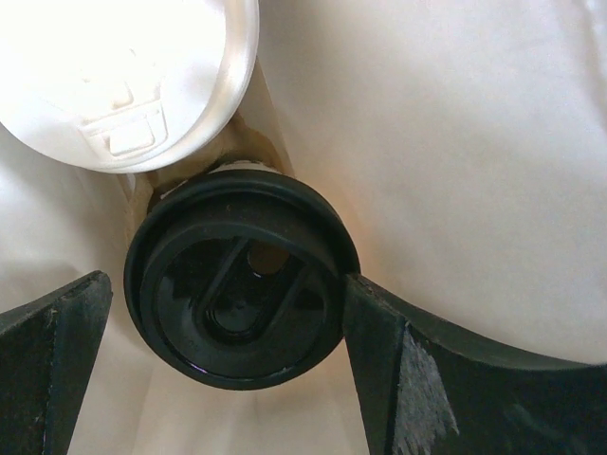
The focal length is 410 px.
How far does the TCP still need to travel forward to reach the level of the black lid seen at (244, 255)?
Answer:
0.5cm
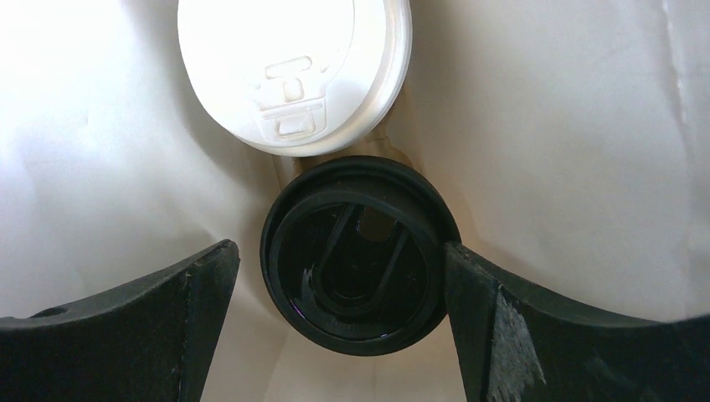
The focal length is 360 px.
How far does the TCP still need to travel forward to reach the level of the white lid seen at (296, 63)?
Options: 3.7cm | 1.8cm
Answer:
3.7cm
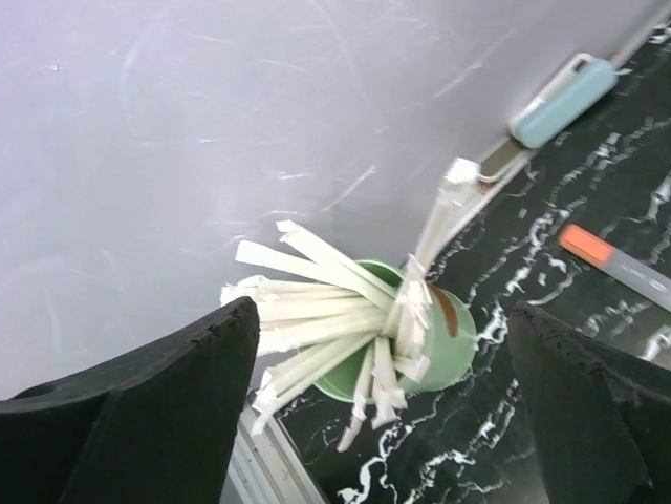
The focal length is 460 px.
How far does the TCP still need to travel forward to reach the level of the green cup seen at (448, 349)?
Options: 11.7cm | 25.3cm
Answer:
11.7cm
